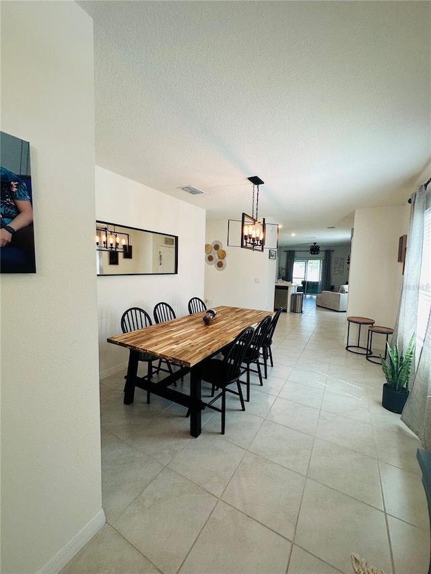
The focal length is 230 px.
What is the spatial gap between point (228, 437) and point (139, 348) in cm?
109

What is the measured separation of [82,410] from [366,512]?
1.77 m

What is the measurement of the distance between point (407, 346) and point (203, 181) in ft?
10.8

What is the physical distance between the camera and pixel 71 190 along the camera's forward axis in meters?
1.06

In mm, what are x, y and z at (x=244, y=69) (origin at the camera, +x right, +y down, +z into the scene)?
(174, -1295, 1372)

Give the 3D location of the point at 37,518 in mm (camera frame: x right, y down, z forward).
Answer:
(-785, 1021, 1016)

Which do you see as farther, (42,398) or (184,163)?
(184,163)

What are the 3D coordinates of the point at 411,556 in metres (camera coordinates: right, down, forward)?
(1.01, 1.39, 1.18)

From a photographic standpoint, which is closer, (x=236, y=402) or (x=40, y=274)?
(x=40, y=274)

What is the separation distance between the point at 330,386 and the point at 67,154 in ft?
11.1

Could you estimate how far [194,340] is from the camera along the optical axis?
227 cm

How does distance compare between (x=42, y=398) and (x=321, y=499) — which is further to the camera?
(x=321, y=499)

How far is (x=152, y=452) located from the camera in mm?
1807

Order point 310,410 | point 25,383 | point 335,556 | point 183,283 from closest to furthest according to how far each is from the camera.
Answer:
1. point 25,383
2. point 335,556
3. point 310,410
4. point 183,283

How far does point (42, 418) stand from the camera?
1.01 metres

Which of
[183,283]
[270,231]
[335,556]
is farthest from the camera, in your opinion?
[270,231]

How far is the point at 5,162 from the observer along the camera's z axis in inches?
32.7

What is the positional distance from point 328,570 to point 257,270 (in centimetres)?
497

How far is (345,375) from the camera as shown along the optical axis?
3264mm

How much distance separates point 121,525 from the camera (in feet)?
4.25

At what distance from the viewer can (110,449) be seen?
1.84 meters

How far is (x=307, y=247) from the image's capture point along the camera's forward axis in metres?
11.3

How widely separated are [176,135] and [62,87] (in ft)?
4.04
